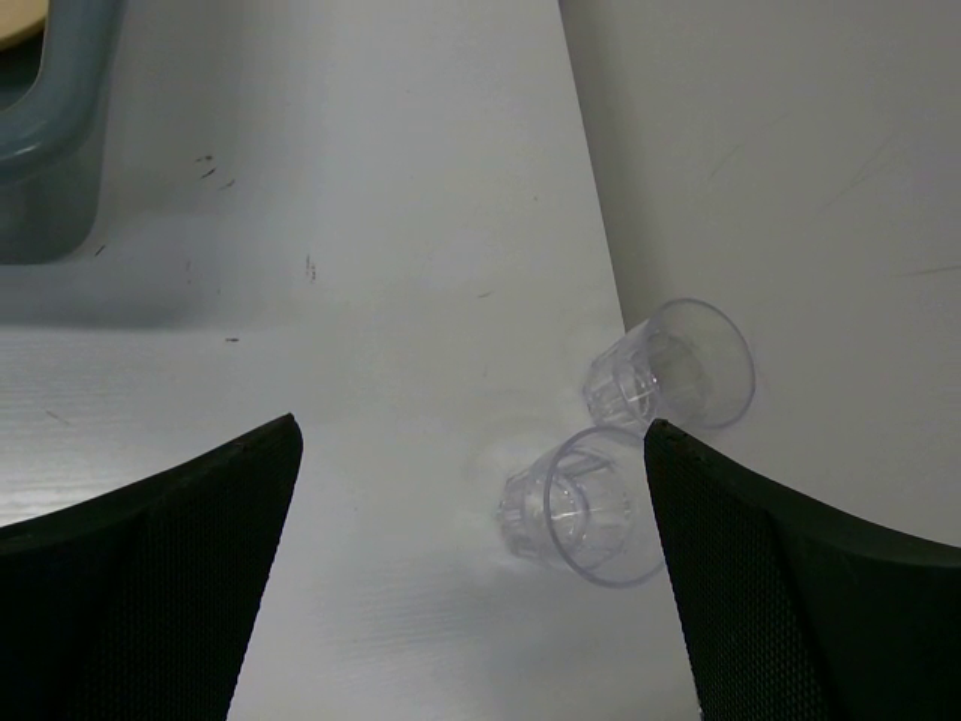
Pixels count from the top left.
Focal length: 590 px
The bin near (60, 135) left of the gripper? yes
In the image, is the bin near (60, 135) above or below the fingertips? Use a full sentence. In the image, the bin near (60, 135) is above the fingertips.
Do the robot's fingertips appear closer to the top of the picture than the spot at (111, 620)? Yes.
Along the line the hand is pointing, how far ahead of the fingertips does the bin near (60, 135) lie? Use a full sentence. The along-axis distance from the fingertips to the bin near (60, 135) works out to 0.11 m.
